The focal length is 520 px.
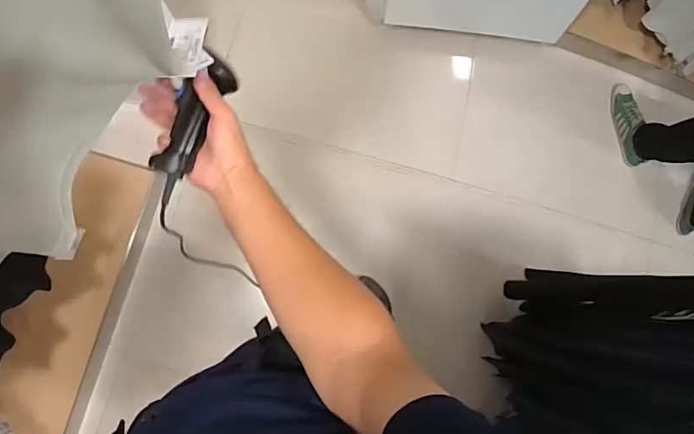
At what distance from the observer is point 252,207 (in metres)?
0.530

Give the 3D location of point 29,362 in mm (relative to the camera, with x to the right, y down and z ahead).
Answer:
(-937, 486, 1351)

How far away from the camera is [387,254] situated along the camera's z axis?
1527 millimetres

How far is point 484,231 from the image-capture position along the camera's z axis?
62.02 inches

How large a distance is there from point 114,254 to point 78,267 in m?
0.119

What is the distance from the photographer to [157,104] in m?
0.556

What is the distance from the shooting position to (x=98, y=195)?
1.547 m

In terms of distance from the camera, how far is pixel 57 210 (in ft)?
1.401

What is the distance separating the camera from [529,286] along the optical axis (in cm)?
156.6

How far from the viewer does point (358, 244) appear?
5.007 ft

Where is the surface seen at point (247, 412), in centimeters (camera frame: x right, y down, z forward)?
(-7.5, 16.6, 41.6)

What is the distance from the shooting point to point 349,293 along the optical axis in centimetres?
45.6

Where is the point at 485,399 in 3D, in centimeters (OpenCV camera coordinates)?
(42.5, 51.6, 140.3)
